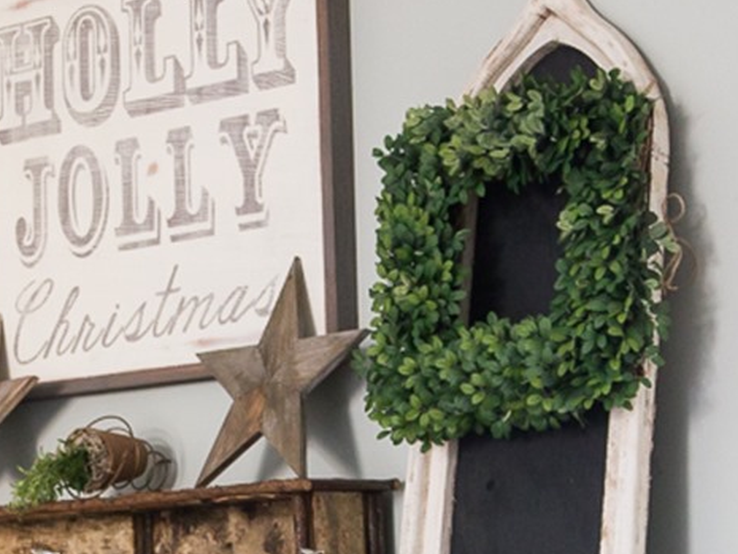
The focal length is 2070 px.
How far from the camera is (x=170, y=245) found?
2.46 meters

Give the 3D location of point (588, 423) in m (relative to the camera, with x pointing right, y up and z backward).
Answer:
(0.22, -0.15, -2.07)

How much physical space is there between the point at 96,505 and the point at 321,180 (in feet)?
1.47

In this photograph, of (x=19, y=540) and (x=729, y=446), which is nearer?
(x=729, y=446)

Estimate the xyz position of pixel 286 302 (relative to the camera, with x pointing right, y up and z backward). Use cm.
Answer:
(-9, -3, -229)

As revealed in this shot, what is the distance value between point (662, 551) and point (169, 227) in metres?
0.73

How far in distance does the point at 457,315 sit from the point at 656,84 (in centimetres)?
31

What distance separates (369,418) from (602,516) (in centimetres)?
29

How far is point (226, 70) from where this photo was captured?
2.44 meters

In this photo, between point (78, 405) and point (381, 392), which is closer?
point (381, 392)

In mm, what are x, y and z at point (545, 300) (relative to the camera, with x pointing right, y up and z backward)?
(178, -24, -2119)

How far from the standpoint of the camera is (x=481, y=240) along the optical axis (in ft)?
7.13

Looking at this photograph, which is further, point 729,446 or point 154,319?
point 154,319

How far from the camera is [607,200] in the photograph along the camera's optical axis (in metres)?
2.05

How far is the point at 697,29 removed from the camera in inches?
84.1

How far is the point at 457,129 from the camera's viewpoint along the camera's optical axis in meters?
2.15

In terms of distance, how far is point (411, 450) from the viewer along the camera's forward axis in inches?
85.2

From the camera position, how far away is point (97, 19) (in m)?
2.57

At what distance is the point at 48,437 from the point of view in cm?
254

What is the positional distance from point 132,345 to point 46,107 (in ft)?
1.12

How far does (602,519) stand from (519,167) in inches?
14.5
